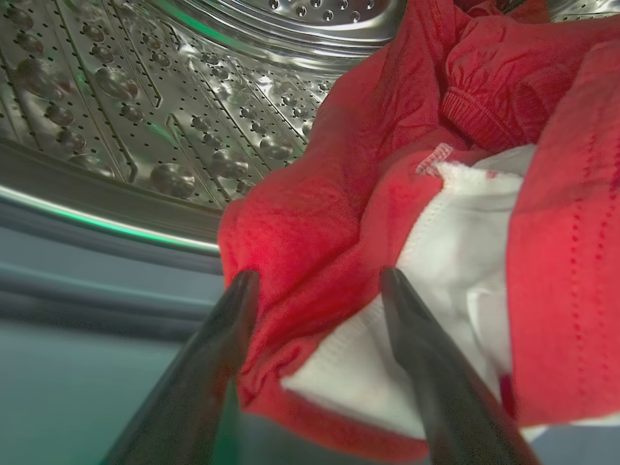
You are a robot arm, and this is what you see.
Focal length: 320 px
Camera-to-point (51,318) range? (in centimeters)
About 9.1cm.
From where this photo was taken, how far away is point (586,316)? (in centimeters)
About 6.9cm.
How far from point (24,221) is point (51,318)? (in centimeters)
About 3.2cm.
